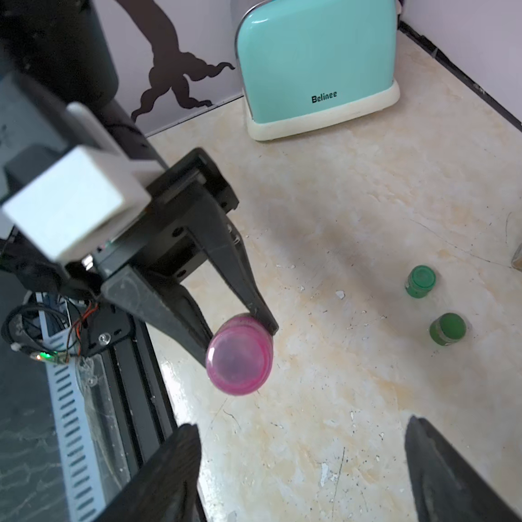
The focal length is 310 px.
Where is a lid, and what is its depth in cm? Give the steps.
Position in the image: (239, 355)
Opposite edges: (216, 333), (265, 381)
Size in pixels = √((265 − 216)² + (381 − 333)²) = 69 px
True size ≈ 3.4 cm
Depth = focal length × true size ÷ size in pixels = 310 × 3.4 ÷ 69 = 15.3 cm
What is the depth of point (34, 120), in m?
0.089
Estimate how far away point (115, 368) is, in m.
0.411
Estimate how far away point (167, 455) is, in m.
0.079
